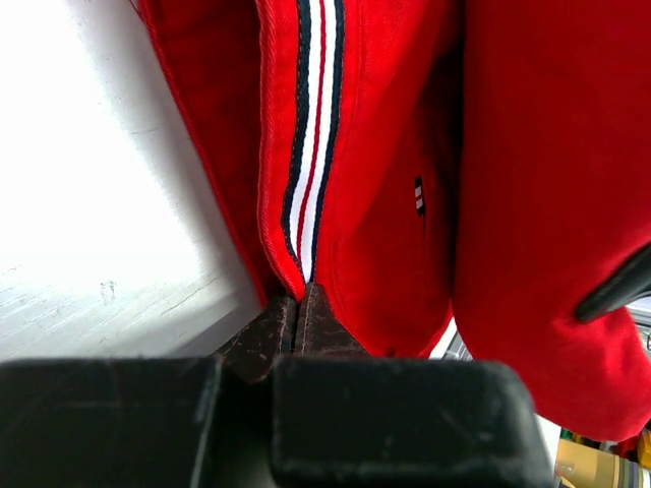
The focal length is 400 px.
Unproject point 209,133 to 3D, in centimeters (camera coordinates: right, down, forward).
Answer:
(-3.0, -3.1, 10.8)

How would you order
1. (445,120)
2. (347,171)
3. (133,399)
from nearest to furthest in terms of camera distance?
(133,399)
(347,171)
(445,120)

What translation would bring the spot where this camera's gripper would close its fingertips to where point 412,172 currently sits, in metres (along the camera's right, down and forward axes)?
(0.047, -0.050, 0.024)

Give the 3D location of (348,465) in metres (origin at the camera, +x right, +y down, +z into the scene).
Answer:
(0.002, 0.016, 0.029)

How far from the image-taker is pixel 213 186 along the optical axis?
115 mm

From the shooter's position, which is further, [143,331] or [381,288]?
[381,288]

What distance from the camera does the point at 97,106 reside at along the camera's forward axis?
0.09 meters

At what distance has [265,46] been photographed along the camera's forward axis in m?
0.09

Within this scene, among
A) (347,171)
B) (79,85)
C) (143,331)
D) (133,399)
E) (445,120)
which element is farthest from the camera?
(445,120)

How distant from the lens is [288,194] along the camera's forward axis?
113 mm

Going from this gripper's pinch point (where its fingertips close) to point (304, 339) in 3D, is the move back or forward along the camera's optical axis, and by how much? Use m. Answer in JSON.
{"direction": "back", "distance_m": 0.058}

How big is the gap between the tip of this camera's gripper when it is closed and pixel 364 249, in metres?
0.04

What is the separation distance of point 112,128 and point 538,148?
0.401 ft

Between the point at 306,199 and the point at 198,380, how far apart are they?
9.1cm

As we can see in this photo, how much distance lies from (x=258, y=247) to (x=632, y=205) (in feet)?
0.37

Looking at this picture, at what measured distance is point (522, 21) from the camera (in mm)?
115

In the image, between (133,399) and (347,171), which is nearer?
(133,399)

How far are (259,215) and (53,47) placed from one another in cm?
5.8

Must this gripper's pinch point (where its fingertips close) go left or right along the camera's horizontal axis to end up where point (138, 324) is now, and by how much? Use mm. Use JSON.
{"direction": "left", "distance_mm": 42}

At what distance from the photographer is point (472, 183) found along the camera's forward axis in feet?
0.50

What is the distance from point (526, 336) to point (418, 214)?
67mm

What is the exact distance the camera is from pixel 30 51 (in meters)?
0.08

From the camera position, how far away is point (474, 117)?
14.3 cm

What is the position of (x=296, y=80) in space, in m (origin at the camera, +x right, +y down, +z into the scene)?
(-0.005, -0.040, 0.095)

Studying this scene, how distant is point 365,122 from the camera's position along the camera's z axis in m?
0.13

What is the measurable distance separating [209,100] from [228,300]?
62 millimetres
